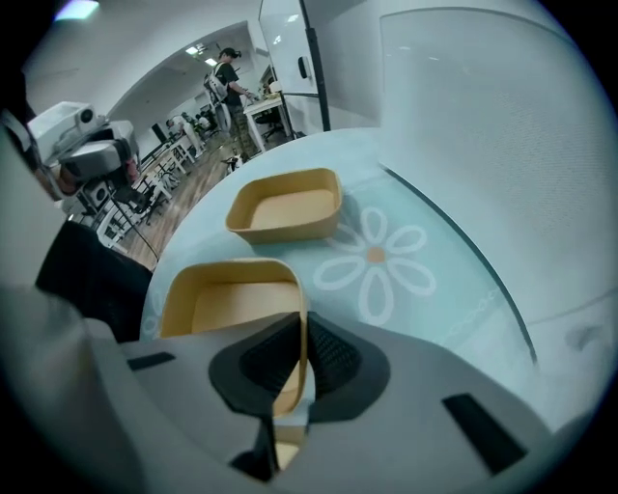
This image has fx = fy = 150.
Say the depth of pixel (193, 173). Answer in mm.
2638 mm

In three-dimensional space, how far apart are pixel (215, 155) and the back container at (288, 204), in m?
3.883 m

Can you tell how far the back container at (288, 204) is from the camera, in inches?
9.7 in

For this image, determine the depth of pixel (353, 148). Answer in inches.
12.7 in

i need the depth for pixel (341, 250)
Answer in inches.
7.3 in

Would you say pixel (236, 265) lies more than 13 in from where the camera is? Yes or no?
no

